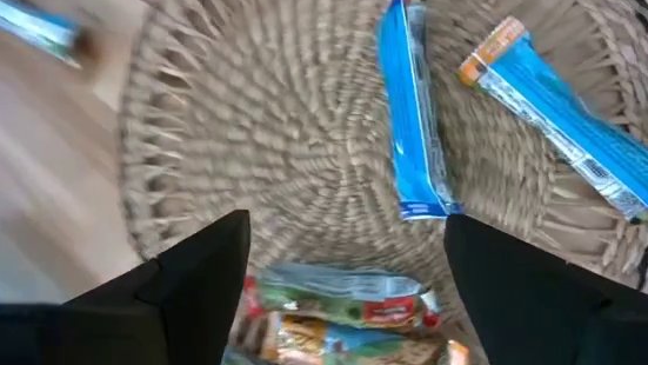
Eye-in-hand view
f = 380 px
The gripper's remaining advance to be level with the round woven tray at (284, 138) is 6.3 in.
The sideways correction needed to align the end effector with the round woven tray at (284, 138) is 1.5 in to the left.
